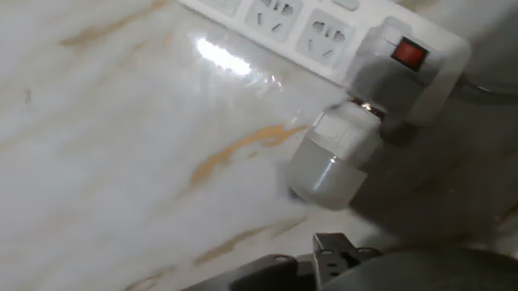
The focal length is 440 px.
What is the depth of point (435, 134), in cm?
35.7
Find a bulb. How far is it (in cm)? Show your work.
Location: (341, 142)
Opposite edges: (309, 202), (363, 107)
Size in pixels = √((363 − 309)² + (202 − 107)²) = 109 px
True size ≈ 6.9 cm
Distance from the camera = focal length × true size ÷ size in pixels = 440 × 6.9 ÷ 109 = 27.9 cm
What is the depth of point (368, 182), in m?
0.367
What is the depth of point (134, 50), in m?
0.361
